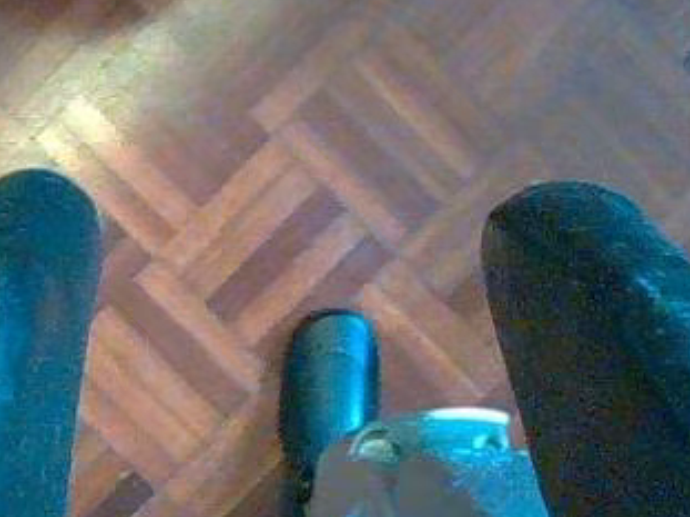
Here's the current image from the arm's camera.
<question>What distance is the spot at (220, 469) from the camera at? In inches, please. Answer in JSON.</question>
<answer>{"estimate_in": 26.2}</answer>
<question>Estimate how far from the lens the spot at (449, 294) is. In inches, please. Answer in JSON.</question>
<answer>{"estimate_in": 26.6}</answer>
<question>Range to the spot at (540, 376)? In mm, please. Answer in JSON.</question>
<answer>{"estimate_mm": 97}</answer>
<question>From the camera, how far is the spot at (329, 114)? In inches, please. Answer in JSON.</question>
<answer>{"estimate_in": 25.8}</answer>
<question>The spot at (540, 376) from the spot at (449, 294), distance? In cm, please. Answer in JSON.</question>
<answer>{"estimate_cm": 58.2}</answer>
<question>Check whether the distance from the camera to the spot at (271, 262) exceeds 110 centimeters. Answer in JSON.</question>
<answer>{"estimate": false}</answer>
